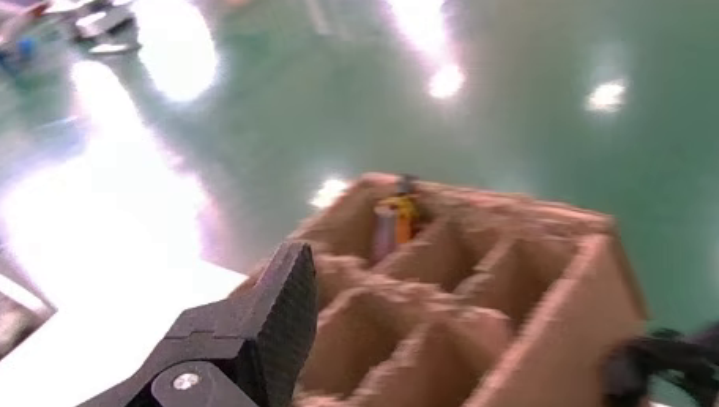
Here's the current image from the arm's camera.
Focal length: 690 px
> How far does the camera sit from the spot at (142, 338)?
110.6 centimetres
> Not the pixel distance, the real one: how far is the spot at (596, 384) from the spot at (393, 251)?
20.1 centimetres
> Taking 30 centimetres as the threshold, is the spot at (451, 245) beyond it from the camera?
yep
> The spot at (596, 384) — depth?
43.2 centimetres
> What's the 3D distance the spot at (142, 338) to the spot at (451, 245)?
69.4 centimetres
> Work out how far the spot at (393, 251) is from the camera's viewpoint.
56.5 centimetres
